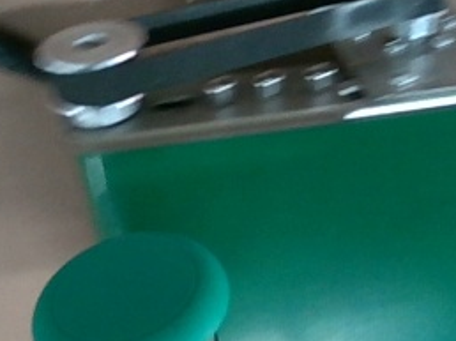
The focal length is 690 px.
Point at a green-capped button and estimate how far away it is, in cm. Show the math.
Location: (140, 299)
Edge pixels: (36, 310), (225, 310)
Apparent size = 225 − 36 = 189 px
True size ≈ 3.7 cm
Distance = focal length × true size ÷ apparent size = 690 × 3.7 ÷ 189 = 13.5 cm
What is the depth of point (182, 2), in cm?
23.8
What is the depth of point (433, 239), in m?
0.223
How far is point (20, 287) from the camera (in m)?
0.305
